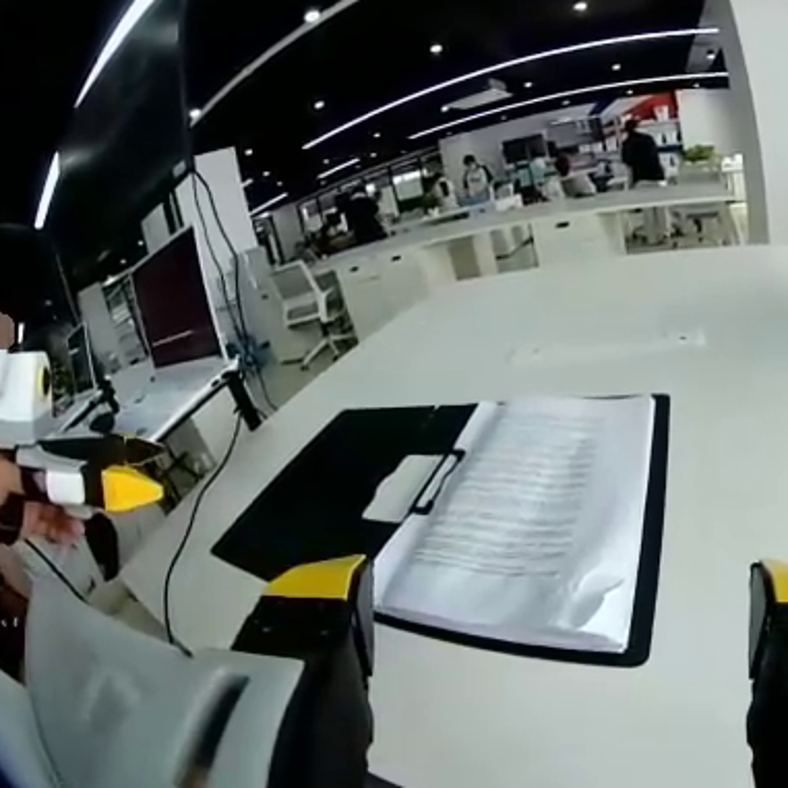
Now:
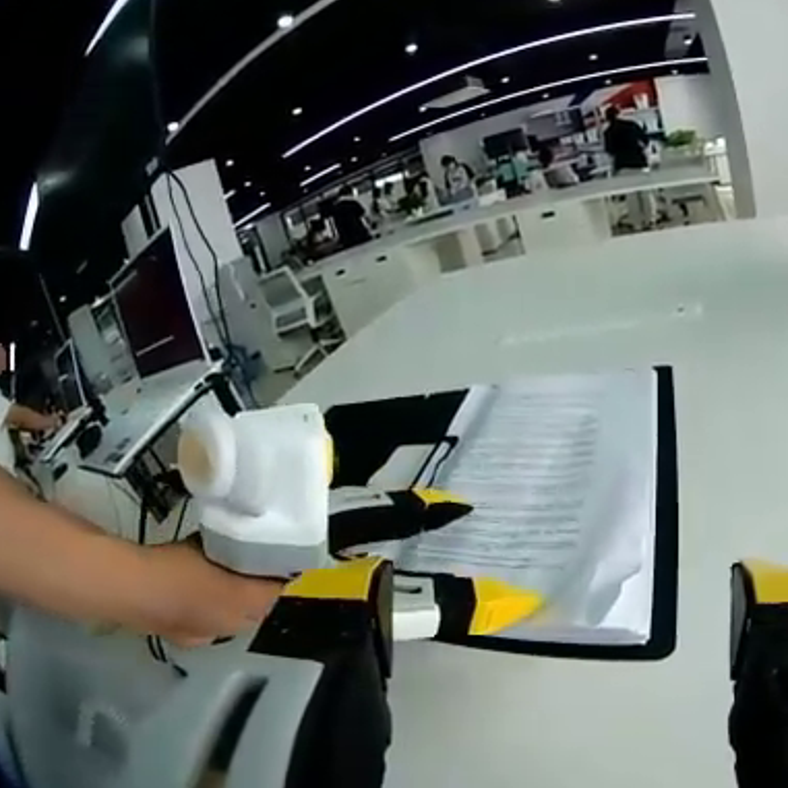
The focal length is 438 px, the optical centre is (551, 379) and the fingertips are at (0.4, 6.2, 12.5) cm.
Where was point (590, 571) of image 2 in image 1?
[576, 582]
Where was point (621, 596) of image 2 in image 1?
[603, 607]
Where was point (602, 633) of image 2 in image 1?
[583, 640]
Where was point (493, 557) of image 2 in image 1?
[490, 564]
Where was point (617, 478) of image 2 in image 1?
[609, 498]
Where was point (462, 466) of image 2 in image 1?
[467, 479]
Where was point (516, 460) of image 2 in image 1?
[516, 476]
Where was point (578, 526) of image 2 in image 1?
[570, 540]
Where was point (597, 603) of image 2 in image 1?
[580, 612]
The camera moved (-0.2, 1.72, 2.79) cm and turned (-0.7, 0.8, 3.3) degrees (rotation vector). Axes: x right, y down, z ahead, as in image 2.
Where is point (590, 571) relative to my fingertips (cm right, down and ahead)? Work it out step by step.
Same point in image 1: (576, 582)
Lens distortion: too large to triangulate
Depth by eye: about 24.3 cm
Right of the camera: about 2.3 cm
Down from the camera: about 11.5 cm
From the fingertips = (right, down, depth) - fingertips = (2.3, 11.5, 24.3) - (0.4, 6.2, 12.5) = (1.9, 5.3, 11.8) cm
If I closed now, would that point be between the fingertips? no
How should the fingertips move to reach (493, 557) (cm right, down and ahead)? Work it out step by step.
Same point in image 1: (490, 564)
Lens distortion: small
Corrected for the turn = (490, 564) rotated by (0.7, -0.8, -3.3) degrees = (495, 561)
Shift in y = 561 - 557 = 4 px, too small to triangulate
Depth by eye: about 27.8 cm
Right of the camera: about -3.9 cm
Down from the camera: about 12.1 cm
From the fingertips = (right, down, depth) - fingertips = (-3.9, 12.1, 27.8) - (0.4, 6.2, 12.5) = (-4.3, 5.9, 15.3) cm
If I closed now, would that point be between the fingertips? no
